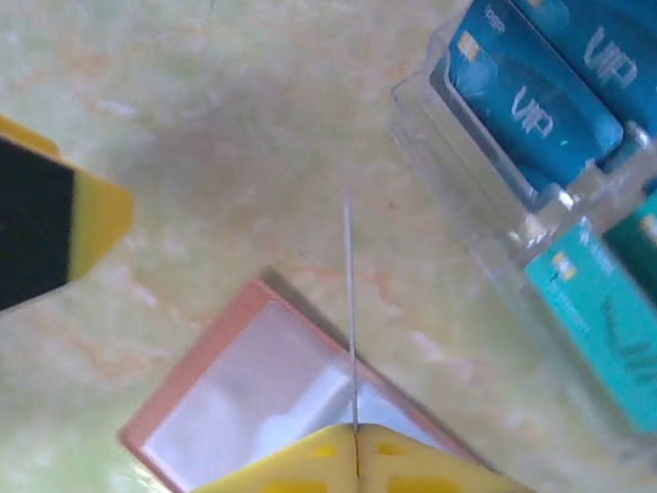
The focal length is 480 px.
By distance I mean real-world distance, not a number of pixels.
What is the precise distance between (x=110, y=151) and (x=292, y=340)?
0.546 feet

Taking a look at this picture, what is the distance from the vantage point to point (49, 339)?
0.272 m

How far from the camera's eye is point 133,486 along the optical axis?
23.9 centimetres

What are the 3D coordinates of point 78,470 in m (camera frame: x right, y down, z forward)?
(-0.131, 0.118, 0.248)

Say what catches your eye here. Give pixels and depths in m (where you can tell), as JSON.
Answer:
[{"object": "clear tray", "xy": [509, 256]}, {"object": "table", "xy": [200, 79], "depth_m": 0.297}, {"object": "open card holder", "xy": [274, 390], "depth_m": 0.236}]

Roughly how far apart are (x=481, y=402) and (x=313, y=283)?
0.101 m

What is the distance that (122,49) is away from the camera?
0.316 metres

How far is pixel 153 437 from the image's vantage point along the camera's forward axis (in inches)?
9.58

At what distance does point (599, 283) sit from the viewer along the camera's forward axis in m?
0.180

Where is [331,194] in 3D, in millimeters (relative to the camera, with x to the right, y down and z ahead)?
(2, -28, 259)

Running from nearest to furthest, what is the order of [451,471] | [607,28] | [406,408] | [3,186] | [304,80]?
[451,471]
[3,186]
[607,28]
[406,408]
[304,80]

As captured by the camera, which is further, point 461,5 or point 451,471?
point 461,5

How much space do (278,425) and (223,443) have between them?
3.0cm

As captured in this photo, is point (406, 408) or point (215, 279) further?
point (215, 279)

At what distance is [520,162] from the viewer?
0.663 feet

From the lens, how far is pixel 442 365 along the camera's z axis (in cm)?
22.3

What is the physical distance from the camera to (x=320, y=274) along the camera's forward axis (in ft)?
0.814

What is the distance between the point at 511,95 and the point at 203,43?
0.651 ft
